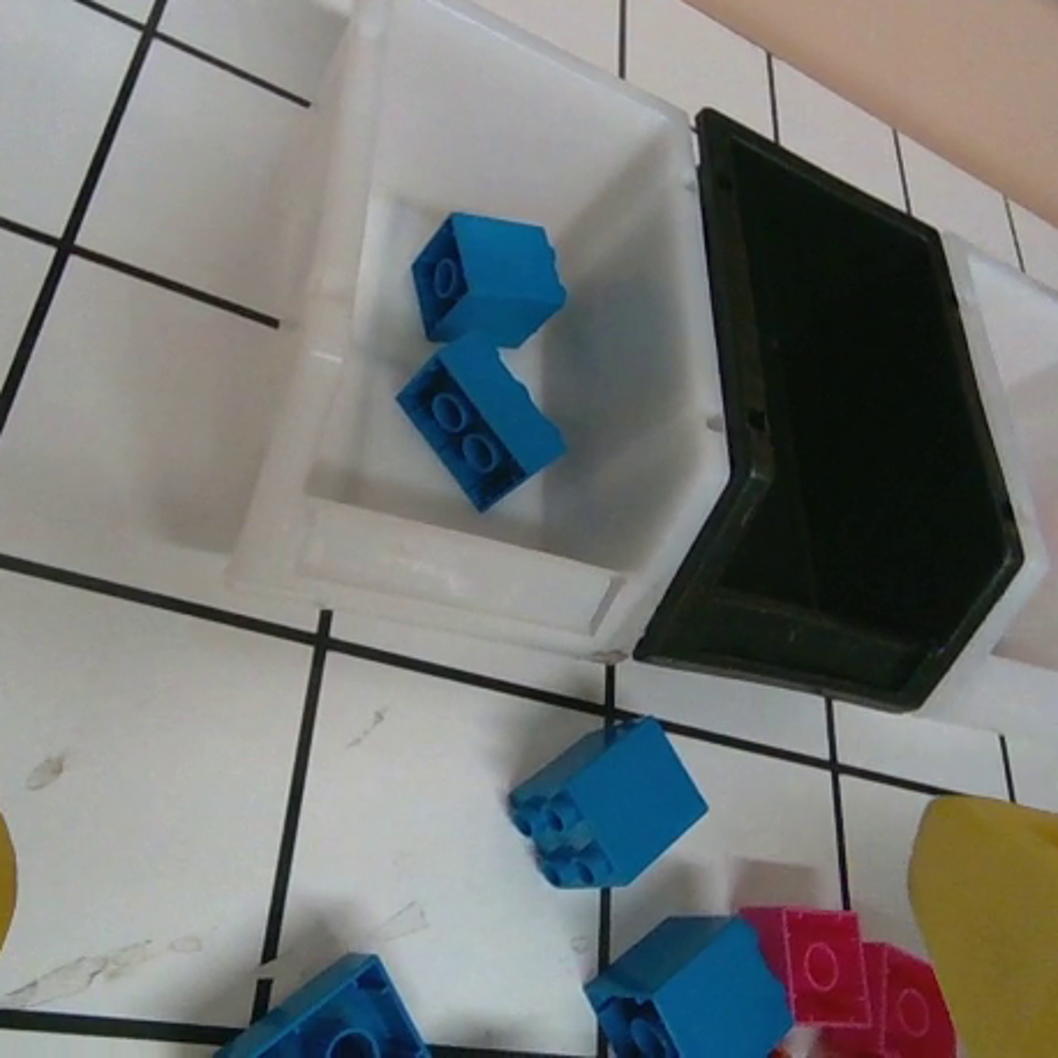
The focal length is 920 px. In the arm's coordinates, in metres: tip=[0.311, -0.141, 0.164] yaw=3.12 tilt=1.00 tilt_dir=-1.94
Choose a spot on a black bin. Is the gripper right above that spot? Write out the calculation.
Black bin: at (865, 435)
Going straight down, the gripper lands at: (147, 903)
Gap right in the image ≈ 0.238 m
Gap up in the image ≈ 0.170 m
Image right, in the arm's axes = (cos(yaw), sin(yaw)) = (cos(3.12), sin(3.12)) = (-1.000, 0.022)
Image up, in the arm's axes = (-sin(yaw), cos(yaw)) = (-0.022, -1.000)
Move = gap right × image right + gap up × image up = 0.238 × (-1.000, 0.022) + 0.170 × (-0.022, -1.000) = (-0.242, -0.165) m
New position = tip + move = (0.311, -0.141) + (-0.242, -0.165) = (0.069, -0.306) m
Distance to move = √((-0.242)² + (-0.165)²) = 0.293 m
Lined up (within 0.02 m)? 0.293 ≥ 0.02, so no
